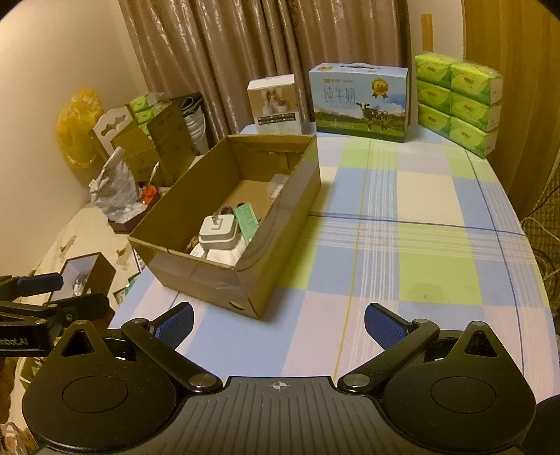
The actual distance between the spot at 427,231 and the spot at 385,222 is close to 85 millimeters.
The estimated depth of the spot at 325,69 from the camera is 617 millimeters.
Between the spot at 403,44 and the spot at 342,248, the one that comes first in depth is the spot at 342,248.
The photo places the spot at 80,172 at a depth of 1314 millimeters.
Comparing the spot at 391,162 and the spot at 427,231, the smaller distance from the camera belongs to the spot at 427,231.
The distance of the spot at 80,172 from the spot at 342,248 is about 1726 millimeters.
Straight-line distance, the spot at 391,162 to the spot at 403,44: 1128 millimeters.
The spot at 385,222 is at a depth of 474 millimeters.
